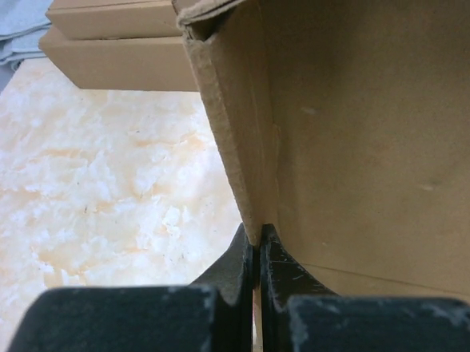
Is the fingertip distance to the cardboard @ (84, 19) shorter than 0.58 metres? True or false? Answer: true
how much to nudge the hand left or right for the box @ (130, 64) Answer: left by 0.133 metres
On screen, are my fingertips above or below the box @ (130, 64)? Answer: below
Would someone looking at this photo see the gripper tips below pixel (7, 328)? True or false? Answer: false
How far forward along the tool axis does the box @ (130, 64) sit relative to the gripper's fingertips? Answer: 0.215 metres
